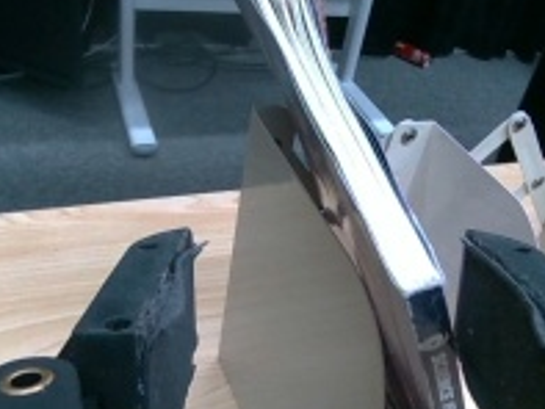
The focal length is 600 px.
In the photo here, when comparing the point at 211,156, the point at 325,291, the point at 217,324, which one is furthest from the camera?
the point at 211,156

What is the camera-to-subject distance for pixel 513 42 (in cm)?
257.1

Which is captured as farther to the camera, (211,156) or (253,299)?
(211,156)

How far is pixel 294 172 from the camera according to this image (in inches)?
9.14

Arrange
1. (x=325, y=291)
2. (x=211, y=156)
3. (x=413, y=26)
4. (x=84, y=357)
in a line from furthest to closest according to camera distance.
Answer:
(x=413, y=26)
(x=211, y=156)
(x=325, y=291)
(x=84, y=357)

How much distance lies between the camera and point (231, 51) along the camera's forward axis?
2155 millimetres

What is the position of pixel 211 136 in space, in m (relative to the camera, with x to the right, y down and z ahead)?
(-0.172, -0.189, 1.715)

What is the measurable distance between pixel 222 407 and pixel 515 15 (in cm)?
254.3

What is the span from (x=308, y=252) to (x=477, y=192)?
100mm

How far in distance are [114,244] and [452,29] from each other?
231.2 centimetres

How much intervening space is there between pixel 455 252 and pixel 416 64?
2201 mm

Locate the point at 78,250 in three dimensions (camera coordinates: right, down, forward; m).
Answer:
(-0.134, 0.032, 0.413)

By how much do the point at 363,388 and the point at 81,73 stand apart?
156.7cm

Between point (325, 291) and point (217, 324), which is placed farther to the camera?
point (217, 324)

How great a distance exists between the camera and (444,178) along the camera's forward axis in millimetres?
306

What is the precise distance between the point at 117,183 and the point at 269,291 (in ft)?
4.164

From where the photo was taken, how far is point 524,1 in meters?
2.461

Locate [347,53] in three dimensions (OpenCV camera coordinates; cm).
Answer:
(25.1, -50.5, 206.0)

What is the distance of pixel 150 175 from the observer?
1.527 meters

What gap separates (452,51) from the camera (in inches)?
99.39

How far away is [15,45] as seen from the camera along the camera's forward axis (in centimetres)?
160.3

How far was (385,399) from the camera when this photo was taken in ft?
0.618
